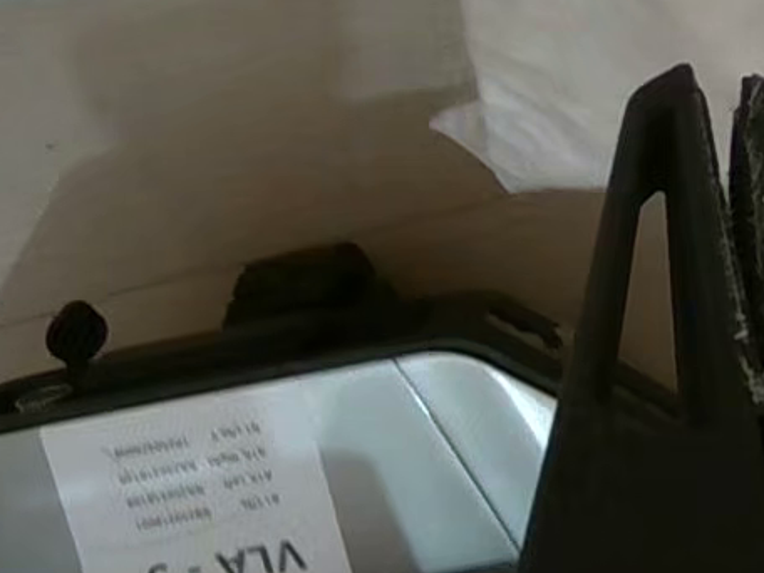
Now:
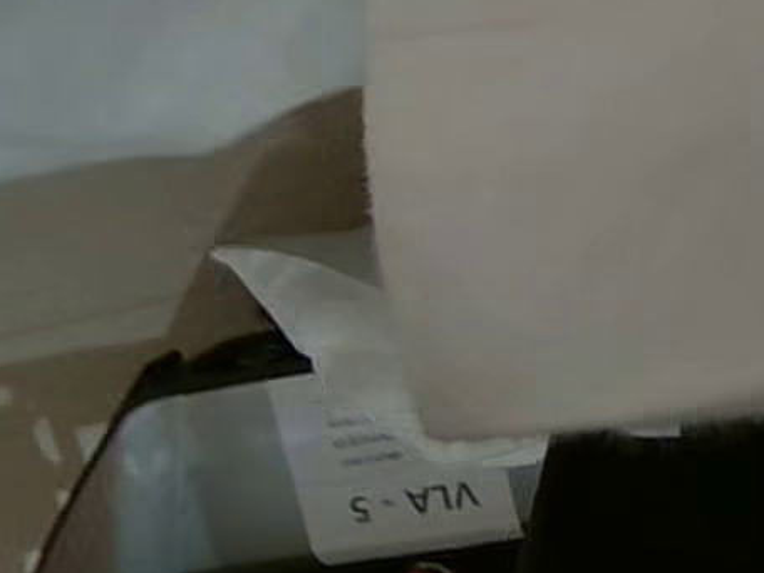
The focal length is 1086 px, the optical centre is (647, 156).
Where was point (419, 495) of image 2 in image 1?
[233, 559]
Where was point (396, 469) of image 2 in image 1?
[204, 530]
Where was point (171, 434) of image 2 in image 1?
out of view
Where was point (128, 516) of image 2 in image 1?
out of view
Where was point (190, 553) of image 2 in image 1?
out of view
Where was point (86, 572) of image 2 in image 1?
out of view
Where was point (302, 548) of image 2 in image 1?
out of view
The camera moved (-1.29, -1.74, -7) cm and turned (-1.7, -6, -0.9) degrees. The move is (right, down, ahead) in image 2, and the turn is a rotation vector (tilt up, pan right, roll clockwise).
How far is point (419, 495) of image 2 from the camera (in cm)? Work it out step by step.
In image 1: (233, 559)
Lens distortion: small
Corrected for the turn = (233, 559) rotated by (1.7, 6, 0.9) degrees = (356, 505)
Shift in x = 356 - 419 = -63 px
Pixels from centre = 356 - 647 = -291 px
Depth = (focal length · move right - pixels from centre · move ahead) / shift = (1086 · (-1.29) - (-291) · (-7)) / (-63) = (-1400.94 - 2037) / (-63) = -3437.94 / (-63) = 54.6 cm
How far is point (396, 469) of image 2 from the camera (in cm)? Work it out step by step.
In image 1: (204, 530)
Lens distortion: small
Corrected for the turn = (204, 530) rotated by (1.7, 6, 0.9) degrees = (330, 476)
Shift in x = 330 - 396 = -66 px
Pixels from centre = 330 - 647 = -317 px
Depth = (focal length · move right - pixels from centre · move ahead) / shift = (1086 · (-1.29) - (-317) · (-7)) / (-66) = (-1400.94 - 2219) / (-66) = -3619.94 / (-66) = 54.8 cm
